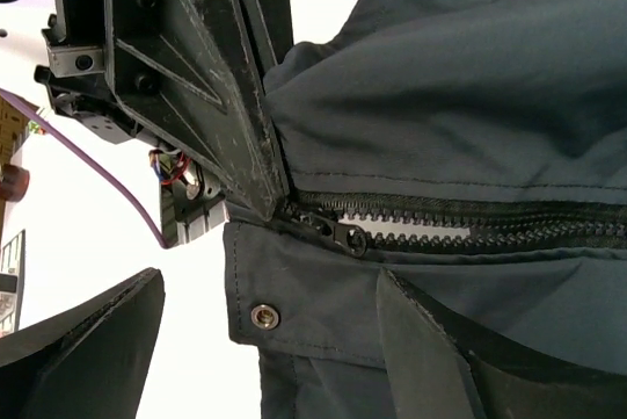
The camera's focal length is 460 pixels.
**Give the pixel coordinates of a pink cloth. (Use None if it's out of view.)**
None

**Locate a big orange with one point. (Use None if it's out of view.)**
None

